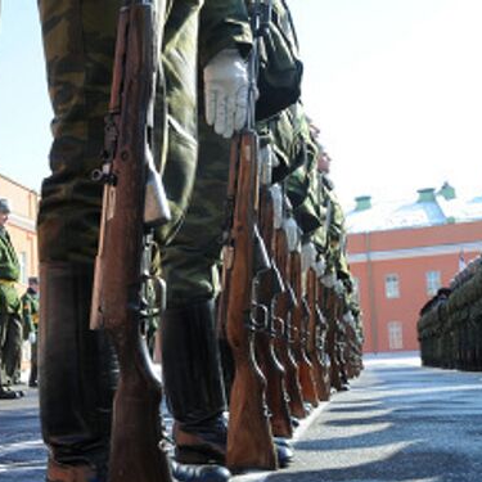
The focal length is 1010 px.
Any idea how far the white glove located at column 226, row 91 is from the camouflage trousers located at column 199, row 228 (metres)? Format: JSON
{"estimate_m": 0.32}
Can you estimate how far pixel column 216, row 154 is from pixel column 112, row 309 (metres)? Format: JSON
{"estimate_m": 0.99}
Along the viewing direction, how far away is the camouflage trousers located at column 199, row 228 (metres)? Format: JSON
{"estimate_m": 2.43}
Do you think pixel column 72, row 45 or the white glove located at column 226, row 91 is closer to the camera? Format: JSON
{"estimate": "pixel column 72, row 45"}
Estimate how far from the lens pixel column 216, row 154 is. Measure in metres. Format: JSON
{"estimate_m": 2.54}
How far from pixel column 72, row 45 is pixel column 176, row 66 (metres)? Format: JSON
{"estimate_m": 0.23}
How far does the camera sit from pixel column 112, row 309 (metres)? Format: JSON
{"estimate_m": 1.68}
